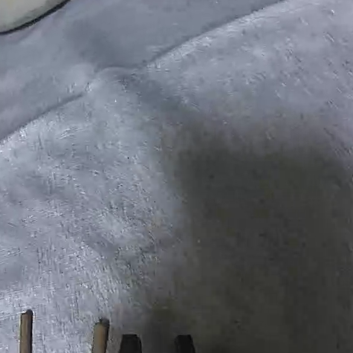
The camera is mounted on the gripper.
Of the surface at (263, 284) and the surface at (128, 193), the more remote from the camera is the surface at (128, 193).
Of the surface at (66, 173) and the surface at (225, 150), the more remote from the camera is the surface at (66, 173).
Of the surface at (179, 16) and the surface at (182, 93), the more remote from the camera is the surface at (179, 16).
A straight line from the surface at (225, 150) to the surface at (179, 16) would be 10.9 cm long.
